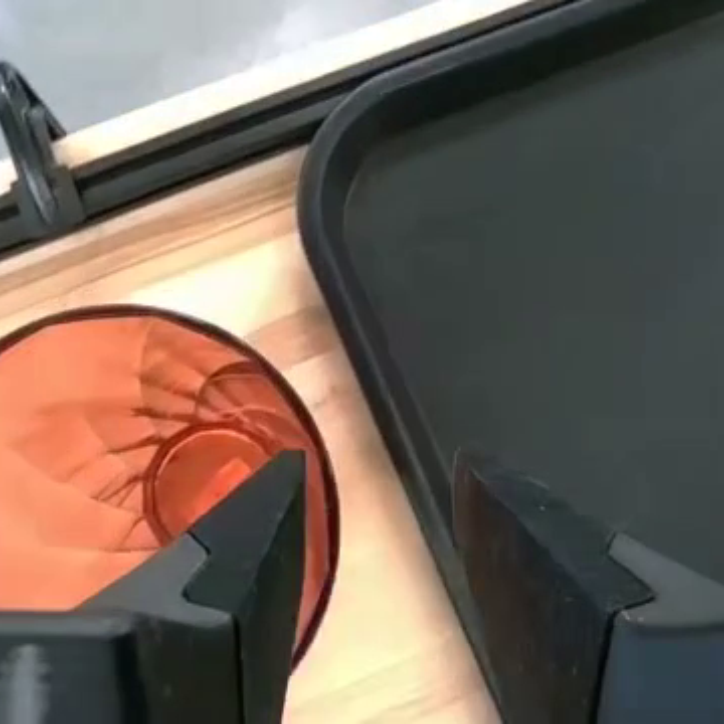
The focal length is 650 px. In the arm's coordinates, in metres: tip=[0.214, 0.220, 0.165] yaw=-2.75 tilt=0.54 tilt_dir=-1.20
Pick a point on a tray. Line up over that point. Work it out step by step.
Tray: pixel (634, 212)
Spot straight below the gripper: (349, 489)
Error right in the image: about 0.136 m
Error up in the image: about 0.129 m
Image right, in the arm's axes = (cos(yaw), sin(yaw)) = (cos(-2.75), sin(-2.75)) = (-0.924, -0.382)
Image up, in the arm's axes = (-sin(yaw), cos(yaw)) = (0.382, -0.924)
Move = error right * image right + error up * image up = 0.136 * (-0.924, -0.382) + 0.129 * (0.382, -0.924) = (-0.076, -0.171) m
New position = tip + move = (0.214, 0.220) + (-0.076, -0.171) = (0.138, 0.049) m
Distance to move = sqrt((-0.076)^2 + (-0.171)^2) = 0.187 m
Already lined up (within 0.02 m)? 0.187 >= 0.02, so no
